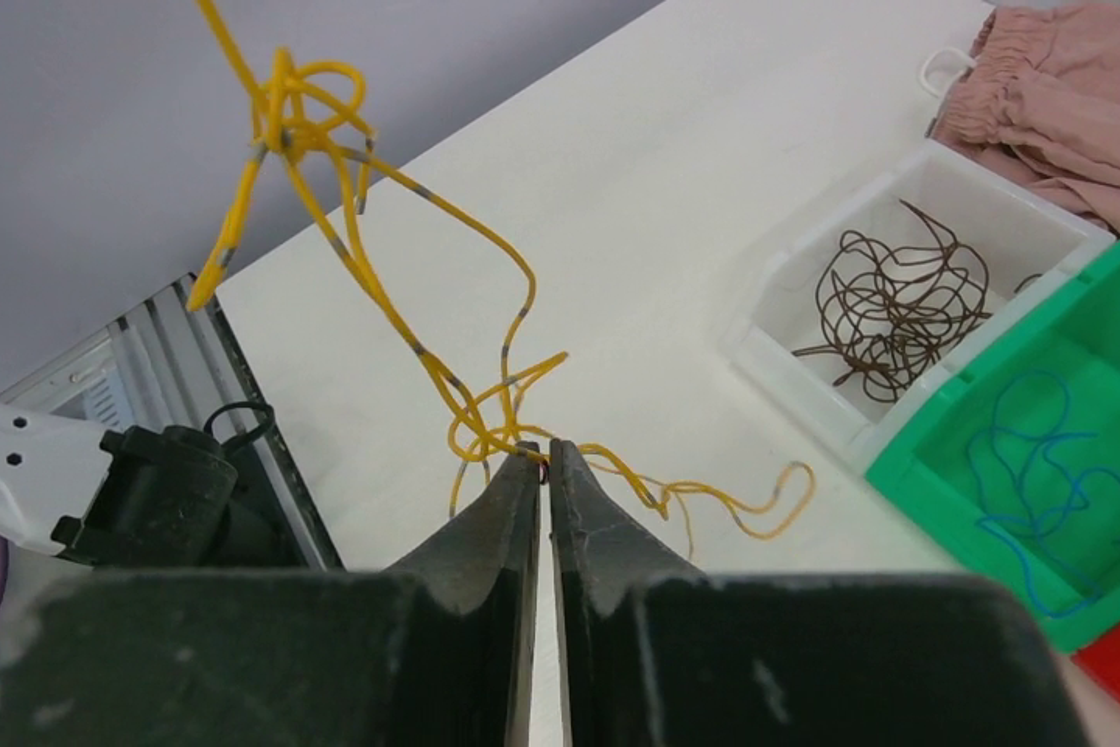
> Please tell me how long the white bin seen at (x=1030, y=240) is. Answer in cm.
18.6 cm.
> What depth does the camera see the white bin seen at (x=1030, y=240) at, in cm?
39.1 cm.
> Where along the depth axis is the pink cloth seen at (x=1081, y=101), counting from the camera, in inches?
16.3 in.
